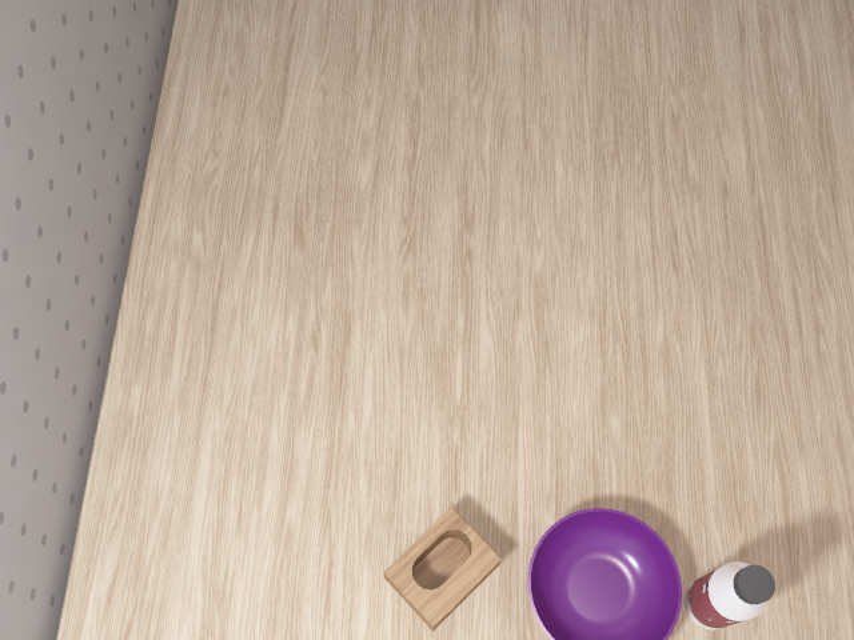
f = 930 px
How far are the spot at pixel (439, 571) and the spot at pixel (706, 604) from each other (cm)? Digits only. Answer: 24
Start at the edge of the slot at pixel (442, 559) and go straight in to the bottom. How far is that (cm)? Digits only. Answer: 4
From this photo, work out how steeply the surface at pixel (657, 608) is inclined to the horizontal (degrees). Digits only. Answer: 45
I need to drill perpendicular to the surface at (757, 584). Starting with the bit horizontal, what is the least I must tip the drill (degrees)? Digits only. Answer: 90
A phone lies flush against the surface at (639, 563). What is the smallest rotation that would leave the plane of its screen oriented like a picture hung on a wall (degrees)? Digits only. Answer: 55
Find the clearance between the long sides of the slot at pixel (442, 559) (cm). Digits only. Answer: 3
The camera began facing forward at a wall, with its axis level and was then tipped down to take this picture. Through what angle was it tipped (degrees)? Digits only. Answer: 67
